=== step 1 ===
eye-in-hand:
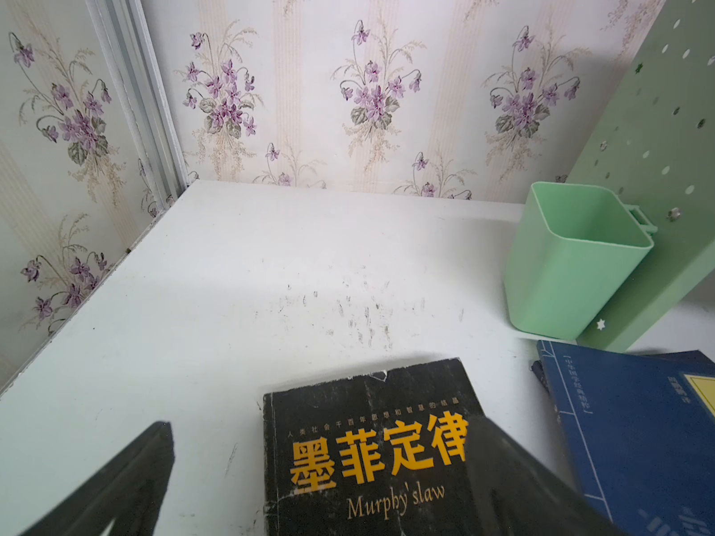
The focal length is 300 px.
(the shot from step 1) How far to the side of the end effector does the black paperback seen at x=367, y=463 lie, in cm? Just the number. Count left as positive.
-2.9
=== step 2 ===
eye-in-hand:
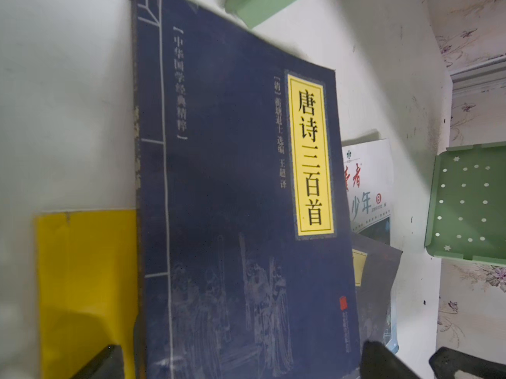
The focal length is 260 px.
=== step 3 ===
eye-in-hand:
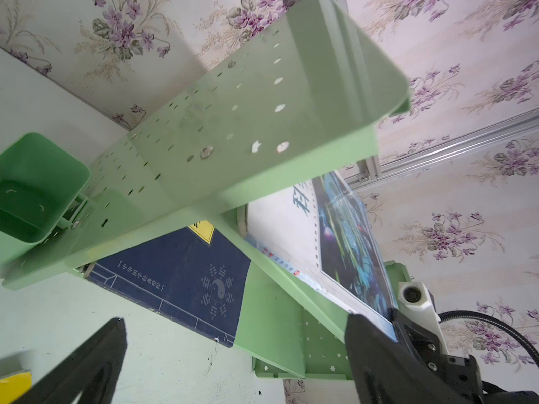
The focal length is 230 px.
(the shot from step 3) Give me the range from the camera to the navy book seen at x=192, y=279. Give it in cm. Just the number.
24.6
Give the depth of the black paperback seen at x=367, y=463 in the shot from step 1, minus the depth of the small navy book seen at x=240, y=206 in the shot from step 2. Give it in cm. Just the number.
6.0
